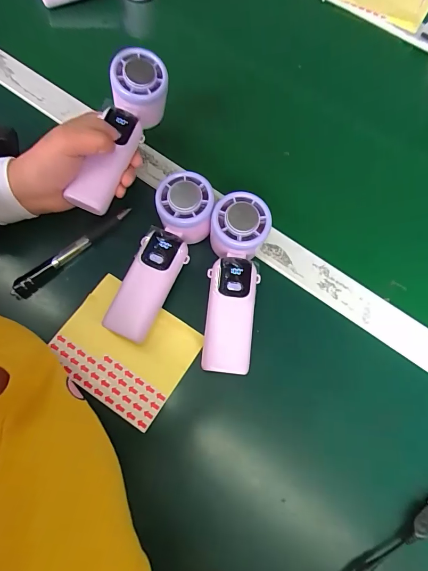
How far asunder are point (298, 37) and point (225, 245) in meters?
0.536

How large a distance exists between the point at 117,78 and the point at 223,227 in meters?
0.182

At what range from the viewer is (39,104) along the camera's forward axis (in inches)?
16.98

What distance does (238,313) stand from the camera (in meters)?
0.317

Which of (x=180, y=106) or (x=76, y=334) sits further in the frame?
(x=180, y=106)

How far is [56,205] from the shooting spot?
347 millimetres

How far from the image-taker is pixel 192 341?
1.092 feet

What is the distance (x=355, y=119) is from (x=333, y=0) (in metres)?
0.179

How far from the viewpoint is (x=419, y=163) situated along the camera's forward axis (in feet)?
2.108

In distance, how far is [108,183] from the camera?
13.59 inches

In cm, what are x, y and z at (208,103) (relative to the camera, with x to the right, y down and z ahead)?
(-1.0, -35.1, 67.7)

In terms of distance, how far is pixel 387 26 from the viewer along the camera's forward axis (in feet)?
1.718

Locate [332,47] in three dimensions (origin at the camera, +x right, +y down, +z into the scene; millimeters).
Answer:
(195, -391, 576)

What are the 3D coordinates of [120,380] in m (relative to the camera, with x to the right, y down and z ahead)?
(-0.085, 0.087, 0.320)

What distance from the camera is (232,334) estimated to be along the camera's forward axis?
314 mm

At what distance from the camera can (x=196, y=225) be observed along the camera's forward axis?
330mm

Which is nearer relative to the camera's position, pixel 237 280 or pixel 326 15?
pixel 237 280

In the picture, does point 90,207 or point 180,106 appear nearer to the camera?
point 90,207

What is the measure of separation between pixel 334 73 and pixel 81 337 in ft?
1.913

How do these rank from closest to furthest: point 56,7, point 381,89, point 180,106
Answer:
point 56,7, point 381,89, point 180,106

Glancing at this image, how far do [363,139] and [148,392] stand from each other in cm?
60.5

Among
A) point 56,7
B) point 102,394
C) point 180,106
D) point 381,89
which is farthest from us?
point 180,106

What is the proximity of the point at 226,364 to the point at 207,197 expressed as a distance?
6.16 inches
